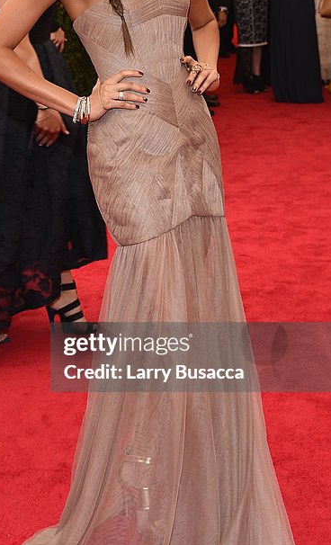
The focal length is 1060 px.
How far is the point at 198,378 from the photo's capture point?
7.67 feet

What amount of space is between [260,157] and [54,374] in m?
3.86

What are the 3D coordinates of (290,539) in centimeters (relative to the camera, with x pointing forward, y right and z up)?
(239, 27, -59)

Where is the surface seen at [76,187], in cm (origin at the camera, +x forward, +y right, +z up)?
(382, -32, 31)

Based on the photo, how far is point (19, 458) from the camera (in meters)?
3.10

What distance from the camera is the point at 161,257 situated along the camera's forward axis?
224 cm

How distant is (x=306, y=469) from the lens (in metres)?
3.01

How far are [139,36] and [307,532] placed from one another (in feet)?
4.25

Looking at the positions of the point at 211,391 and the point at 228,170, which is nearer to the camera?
the point at 211,391

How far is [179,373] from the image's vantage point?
2.29 m

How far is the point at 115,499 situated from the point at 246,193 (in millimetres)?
4080

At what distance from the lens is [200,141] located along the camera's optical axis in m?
2.34

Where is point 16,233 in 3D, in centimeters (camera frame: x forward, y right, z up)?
(374, -53, 14)

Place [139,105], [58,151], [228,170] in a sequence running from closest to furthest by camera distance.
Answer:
[139,105] → [58,151] → [228,170]

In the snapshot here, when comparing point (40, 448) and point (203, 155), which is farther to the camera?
point (40, 448)

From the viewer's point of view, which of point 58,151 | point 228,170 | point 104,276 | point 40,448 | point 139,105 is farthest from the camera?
point 228,170

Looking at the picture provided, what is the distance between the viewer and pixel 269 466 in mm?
2401

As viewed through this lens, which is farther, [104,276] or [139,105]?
[104,276]

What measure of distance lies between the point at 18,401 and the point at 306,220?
2.60 metres

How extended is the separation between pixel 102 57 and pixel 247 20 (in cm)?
775

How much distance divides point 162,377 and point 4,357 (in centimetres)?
173

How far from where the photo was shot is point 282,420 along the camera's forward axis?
3.33 meters

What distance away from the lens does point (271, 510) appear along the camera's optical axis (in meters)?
2.37
